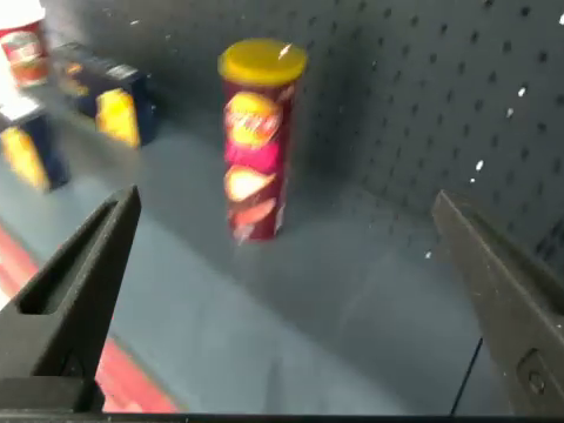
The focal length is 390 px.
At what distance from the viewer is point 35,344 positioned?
0.218 ft

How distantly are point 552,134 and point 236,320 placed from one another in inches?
12.51

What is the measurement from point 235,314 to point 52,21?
2.062 ft

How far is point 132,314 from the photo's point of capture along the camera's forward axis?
0.37m

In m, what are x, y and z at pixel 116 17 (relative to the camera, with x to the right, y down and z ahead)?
(-0.242, -0.285, 0.547)

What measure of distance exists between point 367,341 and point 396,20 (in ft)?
0.97

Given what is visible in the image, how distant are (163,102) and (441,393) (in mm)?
526

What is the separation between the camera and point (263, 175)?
0.38m

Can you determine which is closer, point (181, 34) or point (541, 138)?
point (541, 138)

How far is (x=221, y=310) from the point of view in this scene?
1.249 ft

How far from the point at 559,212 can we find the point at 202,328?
1.114ft

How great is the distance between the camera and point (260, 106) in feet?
1.06

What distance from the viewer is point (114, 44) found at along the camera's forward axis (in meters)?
0.58

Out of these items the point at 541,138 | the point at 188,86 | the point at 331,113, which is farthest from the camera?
the point at 188,86

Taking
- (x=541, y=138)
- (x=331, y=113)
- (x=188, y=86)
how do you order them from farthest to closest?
(x=188, y=86), (x=331, y=113), (x=541, y=138)

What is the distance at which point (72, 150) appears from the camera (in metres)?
0.52

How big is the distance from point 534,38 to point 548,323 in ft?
0.97

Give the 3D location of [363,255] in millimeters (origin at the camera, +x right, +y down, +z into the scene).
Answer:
(93, 51, 445)

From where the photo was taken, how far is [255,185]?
15.24 inches

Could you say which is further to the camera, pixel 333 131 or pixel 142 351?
pixel 333 131

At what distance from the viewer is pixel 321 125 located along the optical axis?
0.44m

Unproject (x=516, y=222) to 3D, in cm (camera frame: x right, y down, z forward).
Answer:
(22.2, 1.1, 37.3)
